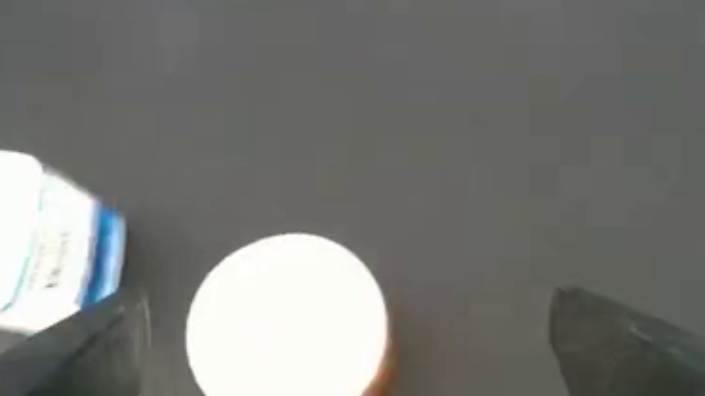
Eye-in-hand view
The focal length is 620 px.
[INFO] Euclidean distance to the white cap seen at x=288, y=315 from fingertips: 0.04 m.
